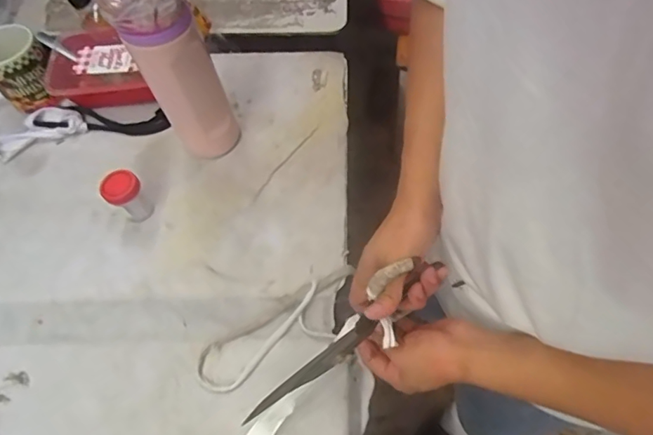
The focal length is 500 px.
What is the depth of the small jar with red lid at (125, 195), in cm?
63.0
